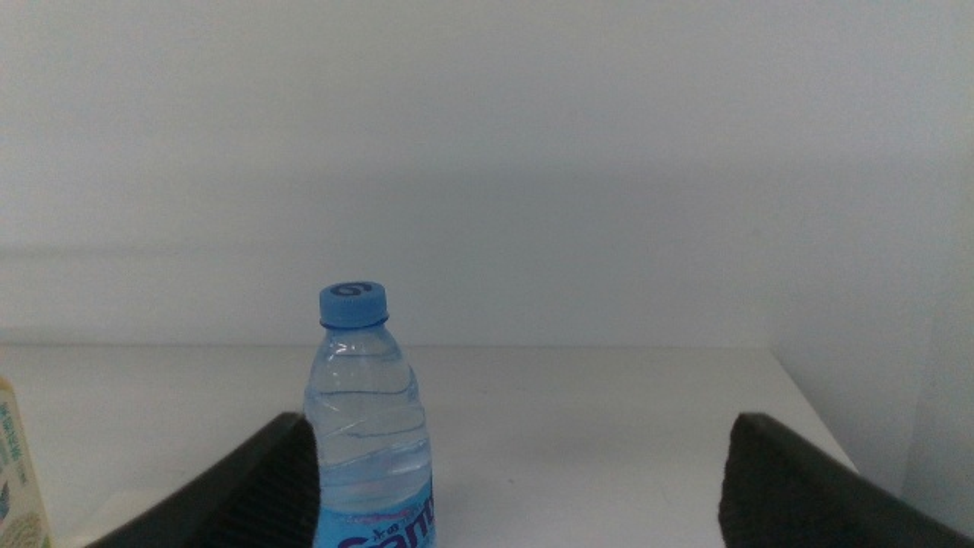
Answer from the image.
How far left/right must the TCP travel to sit in line with the bottle?
=> Around 6.5 cm left.
how far do the fingers have to go forward to get to the bottle
=> The bottle: 18.0 cm.
